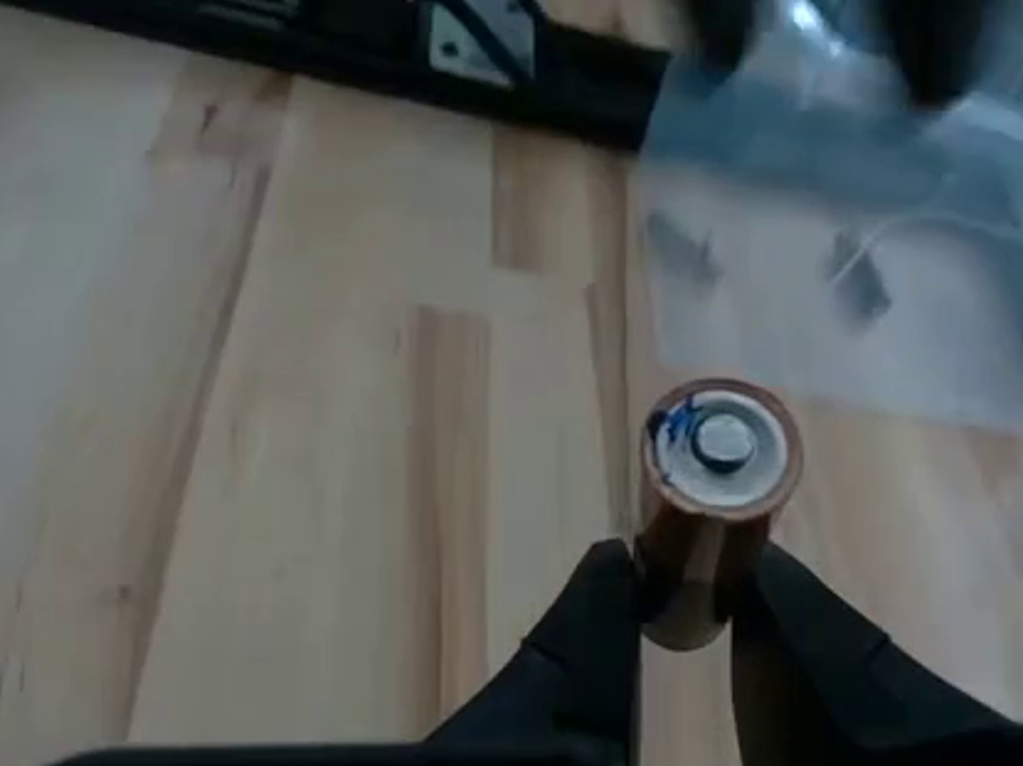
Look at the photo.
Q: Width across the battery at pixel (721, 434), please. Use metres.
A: About 0.013 m.
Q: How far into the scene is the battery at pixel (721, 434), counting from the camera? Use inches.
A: About 3.2 in.
